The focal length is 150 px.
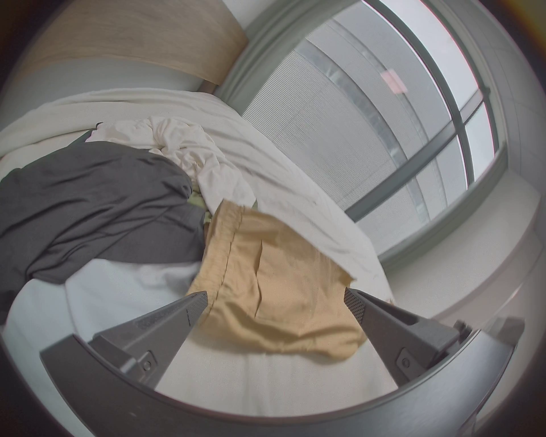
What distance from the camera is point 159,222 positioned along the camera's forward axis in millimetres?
149

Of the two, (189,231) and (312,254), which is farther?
(312,254)

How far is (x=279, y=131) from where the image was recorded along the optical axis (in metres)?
1.052

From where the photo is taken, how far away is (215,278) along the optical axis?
0.461ft

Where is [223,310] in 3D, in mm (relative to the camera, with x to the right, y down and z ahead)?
(-50, 92, 130)

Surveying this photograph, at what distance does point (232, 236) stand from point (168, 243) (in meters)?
0.078

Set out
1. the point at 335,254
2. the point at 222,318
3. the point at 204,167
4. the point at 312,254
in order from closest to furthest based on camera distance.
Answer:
the point at 222,318 < the point at 204,167 < the point at 312,254 < the point at 335,254

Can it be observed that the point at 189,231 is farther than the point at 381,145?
No

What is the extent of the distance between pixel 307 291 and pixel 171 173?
294 millimetres

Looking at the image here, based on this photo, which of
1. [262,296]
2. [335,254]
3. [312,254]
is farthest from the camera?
[335,254]

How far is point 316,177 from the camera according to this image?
1233 mm

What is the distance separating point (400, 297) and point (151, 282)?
2.191 m

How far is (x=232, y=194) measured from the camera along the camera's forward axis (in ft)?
0.927

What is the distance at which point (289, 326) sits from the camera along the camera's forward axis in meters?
0.179

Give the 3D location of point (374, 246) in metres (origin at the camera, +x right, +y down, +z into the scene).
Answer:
(1.203, 0.330, 1.515)

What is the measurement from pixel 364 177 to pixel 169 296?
4.887ft

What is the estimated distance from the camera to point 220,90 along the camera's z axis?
79.4 cm

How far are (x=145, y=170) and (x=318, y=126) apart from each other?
46.82 inches

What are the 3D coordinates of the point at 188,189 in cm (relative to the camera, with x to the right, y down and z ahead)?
(-12.3, -4.3, 19.3)

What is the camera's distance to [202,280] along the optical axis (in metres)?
0.130

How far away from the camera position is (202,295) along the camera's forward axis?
85 mm

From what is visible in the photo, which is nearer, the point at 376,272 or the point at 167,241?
the point at 167,241

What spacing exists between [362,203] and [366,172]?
0.304 metres
